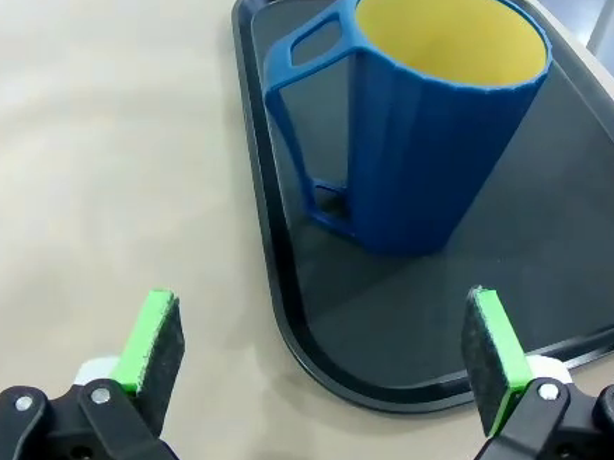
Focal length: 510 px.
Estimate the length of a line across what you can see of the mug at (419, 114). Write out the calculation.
Real size ≈ 9.6 cm
Opposite edges: (285, 36), (497, 160)
Size in pixels = sqrt((497 - 285)^2 + (160 - 36)^2) = 246 px
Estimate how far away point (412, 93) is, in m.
0.163
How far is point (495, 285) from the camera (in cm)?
24.1
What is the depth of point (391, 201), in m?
0.212
